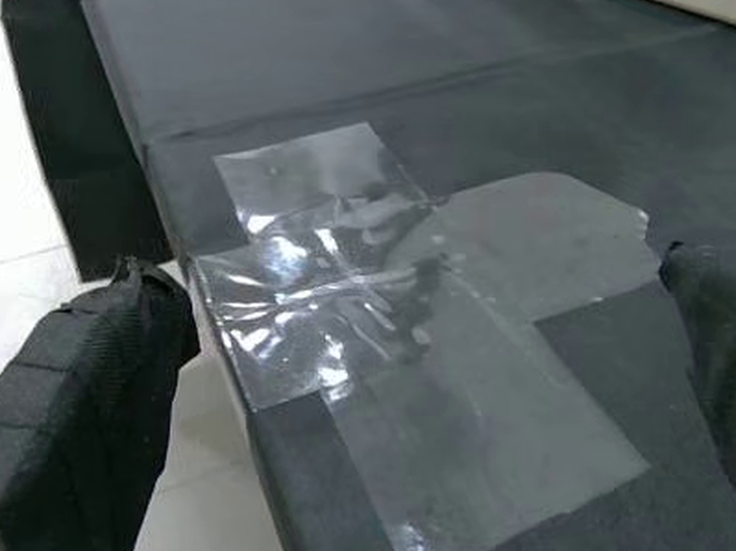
**Question:** Guess how far the spot at <613, 313> is from the lens. Roughly is fine. Tell me briefly.
**Answer:** Depth: 193 mm.

**Question:** Say whether the spot at <725, 193> is located less than 360 mm from the camera that shot this. Reply YES or NO.
**Answer:** YES

**Question:** which one is more distant the spot at <699, 307> or the spot at <625, 85>
Tell me briefly.
**Answer:** The spot at <625, 85>, by depth.

**Question:** In terms of distance to the camera, which is greater: the spot at <686, 540> or the spot at <100, 17>? Answer in a sentence.
**Answer:** The more distant is the spot at <100, 17>.

**Question:** Distance of the spot at <494, 26> from the lens? Roughly is fine. Tell me briefly.
**Answer:** Roughly 325 mm.

**Question:** What's the straight distance from the spot at <686, 540> over to the spot at <613, 313>? Roughly is fine. Answer in a sentence.
**Answer:** The distance is about 62 mm.

